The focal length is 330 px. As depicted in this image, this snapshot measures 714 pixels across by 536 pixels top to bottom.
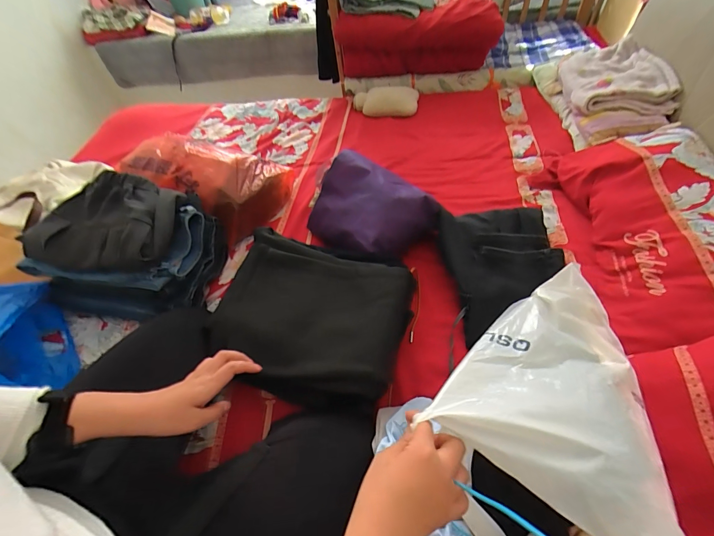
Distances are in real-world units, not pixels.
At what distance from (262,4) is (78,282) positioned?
1617mm

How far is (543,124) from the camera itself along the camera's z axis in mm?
1050

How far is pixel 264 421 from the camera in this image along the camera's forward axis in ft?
2.10

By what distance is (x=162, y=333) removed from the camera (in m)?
0.61

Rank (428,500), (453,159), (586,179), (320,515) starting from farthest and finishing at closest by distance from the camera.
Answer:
(453,159), (586,179), (320,515), (428,500)

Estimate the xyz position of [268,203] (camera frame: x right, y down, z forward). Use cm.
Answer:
(-23.9, -17.6, 90.2)

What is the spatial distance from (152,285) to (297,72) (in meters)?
1.55

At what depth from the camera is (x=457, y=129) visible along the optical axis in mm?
1023

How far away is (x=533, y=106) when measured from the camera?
1.09 meters

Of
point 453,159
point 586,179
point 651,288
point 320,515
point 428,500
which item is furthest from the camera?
point 453,159

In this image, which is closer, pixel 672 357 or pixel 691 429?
pixel 691 429

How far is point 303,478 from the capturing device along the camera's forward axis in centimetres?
44.5

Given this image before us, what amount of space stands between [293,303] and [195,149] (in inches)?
22.15

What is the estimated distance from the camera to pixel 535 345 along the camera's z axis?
1.354 ft

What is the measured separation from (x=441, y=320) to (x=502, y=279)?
0.15m

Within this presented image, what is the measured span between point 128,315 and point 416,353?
2.083 feet

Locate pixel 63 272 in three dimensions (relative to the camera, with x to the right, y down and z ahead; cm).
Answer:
(-61.0, 0.9, 70.4)

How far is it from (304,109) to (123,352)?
1.07m

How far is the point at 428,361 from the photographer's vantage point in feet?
2.16

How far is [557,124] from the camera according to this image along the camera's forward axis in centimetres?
101.9

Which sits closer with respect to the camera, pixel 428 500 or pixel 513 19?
pixel 428 500

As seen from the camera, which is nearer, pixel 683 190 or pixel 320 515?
pixel 320 515

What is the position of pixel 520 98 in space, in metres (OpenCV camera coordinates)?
(0.567, -0.583, 1.114)
